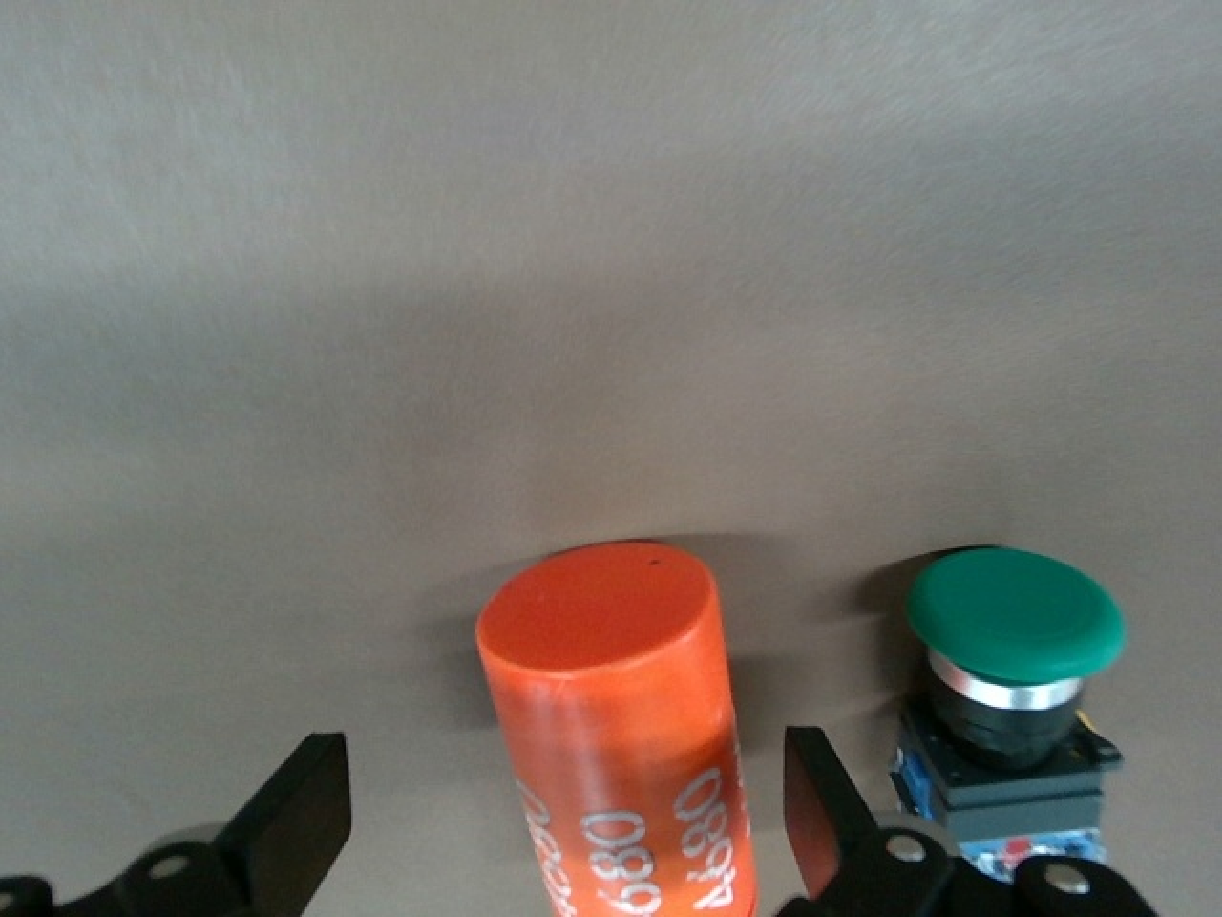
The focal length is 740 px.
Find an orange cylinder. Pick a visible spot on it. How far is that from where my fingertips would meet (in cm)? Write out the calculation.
Where the fingertips would meet: pixel (570, 746), depth: about 16.4 cm
Orange cylinder: pixel (600, 640), depth: about 13.0 cm
Forward = object depth - fingertip depth = 13.0 - 16.4 = -3.4 cm
Right of the fingertips: about 0.7 cm
Down from the fingertips: about -3.2 cm
Total distance = sqrt(forward^2 + right^2 + down^2) = sqrt((-3.4)^2 + 0.7^2 + (-3.2)^2) = 4.7 cm
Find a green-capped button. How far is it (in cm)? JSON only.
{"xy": [1012, 616], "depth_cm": 14.3}
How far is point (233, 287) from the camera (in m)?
0.14
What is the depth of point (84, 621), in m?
0.16
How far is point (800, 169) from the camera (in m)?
0.13
